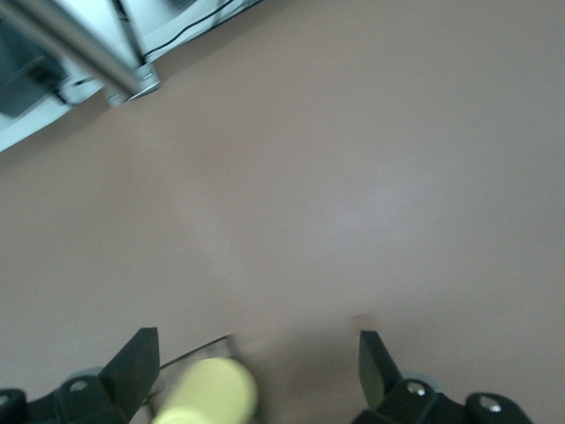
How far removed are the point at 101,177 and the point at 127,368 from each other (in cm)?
44.8

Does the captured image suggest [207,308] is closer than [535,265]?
No

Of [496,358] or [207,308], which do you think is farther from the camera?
[207,308]

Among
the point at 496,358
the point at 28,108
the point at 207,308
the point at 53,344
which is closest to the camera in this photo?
the point at 496,358

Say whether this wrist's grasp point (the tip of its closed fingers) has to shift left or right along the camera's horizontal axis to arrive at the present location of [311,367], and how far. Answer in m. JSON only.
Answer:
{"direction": "right", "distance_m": 0.042}

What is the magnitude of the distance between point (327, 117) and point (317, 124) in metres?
0.015

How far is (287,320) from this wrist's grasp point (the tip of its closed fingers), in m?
0.262

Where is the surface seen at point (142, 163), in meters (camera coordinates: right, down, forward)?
(-0.204, -0.071, 0.488)

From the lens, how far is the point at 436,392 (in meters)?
0.104

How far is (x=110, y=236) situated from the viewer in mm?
481

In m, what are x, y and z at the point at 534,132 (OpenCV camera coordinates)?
(0.289, -0.093, 0.391)

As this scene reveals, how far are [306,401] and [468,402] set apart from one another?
13.48 inches

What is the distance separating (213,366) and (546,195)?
0.415 meters

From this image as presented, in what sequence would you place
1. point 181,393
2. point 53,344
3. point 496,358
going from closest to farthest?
point 181,393 → point 496,358 → point 53,344

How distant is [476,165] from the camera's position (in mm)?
398

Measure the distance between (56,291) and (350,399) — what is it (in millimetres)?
425

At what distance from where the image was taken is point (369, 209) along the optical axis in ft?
1.367

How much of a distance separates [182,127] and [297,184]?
0.189 metres

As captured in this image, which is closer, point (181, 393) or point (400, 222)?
point (181, 393)

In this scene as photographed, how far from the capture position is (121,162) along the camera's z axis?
1.626 feet

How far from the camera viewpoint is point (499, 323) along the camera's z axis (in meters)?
0.369

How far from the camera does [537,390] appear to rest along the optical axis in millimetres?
353

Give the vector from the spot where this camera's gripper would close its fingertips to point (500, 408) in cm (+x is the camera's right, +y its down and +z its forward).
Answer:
(7.0, -0.6, -7.1)

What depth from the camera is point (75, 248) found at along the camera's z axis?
48.9 cm

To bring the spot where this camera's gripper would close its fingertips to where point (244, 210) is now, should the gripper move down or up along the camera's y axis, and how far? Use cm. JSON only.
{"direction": "up", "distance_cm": 6.3}

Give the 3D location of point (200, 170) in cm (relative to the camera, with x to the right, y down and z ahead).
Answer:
(-11.5, -5.9, 46.9)

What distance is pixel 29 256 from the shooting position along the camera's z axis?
0.502 meters
